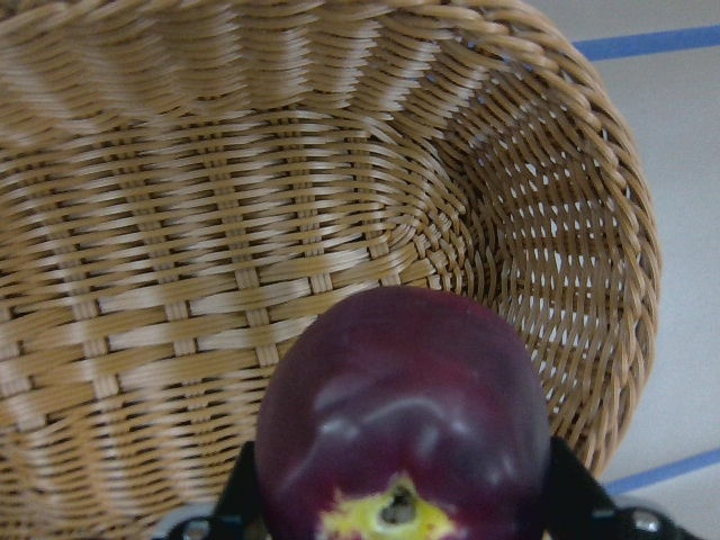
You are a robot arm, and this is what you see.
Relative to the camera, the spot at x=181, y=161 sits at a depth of 21 cm.
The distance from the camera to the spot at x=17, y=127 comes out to 19 cm.
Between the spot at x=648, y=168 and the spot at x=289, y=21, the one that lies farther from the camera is the spot at x=648, y=168.
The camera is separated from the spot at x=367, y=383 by 12 cm.
